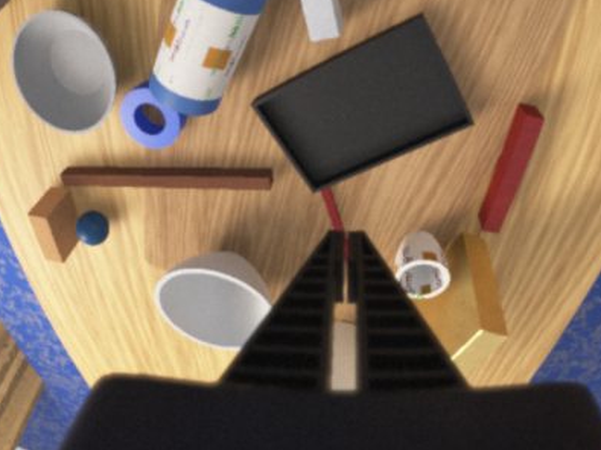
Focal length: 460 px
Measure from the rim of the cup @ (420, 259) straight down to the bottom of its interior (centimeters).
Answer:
approx. 5 centimetres
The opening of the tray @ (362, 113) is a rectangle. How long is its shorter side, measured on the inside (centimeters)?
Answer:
approx. 9 centimetres
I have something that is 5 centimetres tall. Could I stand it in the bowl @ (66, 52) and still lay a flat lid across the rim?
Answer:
no
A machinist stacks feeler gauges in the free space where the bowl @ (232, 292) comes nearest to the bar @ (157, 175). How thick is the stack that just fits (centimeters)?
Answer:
approx. 7 centimetres
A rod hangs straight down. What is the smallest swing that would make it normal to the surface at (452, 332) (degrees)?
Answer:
approx. 90°
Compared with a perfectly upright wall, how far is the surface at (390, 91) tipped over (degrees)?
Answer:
approx. 90°
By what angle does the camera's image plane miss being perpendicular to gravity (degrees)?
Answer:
approx. 41°
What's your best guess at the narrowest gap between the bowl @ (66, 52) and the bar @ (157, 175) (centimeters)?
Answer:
approx. 6 centimetres
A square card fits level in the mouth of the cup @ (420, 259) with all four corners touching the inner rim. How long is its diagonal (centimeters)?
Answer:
approx. 4 centimetres
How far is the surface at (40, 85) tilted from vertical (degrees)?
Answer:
approx. 42°
